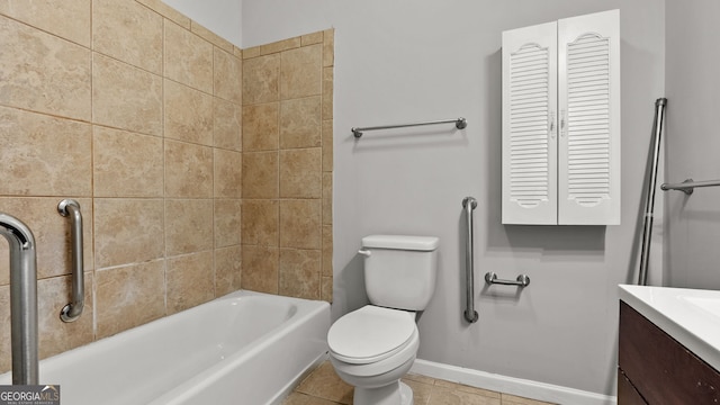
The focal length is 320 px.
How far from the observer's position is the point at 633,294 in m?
0.86

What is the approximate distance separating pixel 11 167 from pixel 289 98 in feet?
4.43

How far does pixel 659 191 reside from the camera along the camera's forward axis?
4.72 feet

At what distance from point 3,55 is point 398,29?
173cm

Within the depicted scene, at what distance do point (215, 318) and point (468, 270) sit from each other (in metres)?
1.49

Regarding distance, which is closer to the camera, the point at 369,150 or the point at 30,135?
the point at 30,135

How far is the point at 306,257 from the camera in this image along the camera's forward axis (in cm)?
208

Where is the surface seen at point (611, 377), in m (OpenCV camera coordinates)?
(1.20, 0.83, 1.53)

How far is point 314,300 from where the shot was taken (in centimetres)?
205

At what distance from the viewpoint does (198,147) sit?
6.32 feet

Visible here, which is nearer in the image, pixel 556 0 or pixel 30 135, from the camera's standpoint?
pixel 30 135

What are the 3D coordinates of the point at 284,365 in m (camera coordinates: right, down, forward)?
(-0.38, 0.81, 1.61)

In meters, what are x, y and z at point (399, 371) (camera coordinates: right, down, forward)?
(0.16, 0.68, 1.29)

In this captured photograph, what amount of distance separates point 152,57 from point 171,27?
238 mm

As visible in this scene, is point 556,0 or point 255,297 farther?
point 255,297

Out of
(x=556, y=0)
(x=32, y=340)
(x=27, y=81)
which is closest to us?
(x=32, y=340)

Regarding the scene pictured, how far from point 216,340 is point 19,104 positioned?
1425 mm

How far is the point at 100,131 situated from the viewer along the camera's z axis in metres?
1.44

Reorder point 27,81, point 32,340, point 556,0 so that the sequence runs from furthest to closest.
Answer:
point 556,0
point 27,81
point 32,340

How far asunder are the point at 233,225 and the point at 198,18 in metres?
1.30

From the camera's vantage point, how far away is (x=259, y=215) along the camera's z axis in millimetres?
2195

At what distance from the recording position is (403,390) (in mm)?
1588

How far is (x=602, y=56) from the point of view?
1.39 m
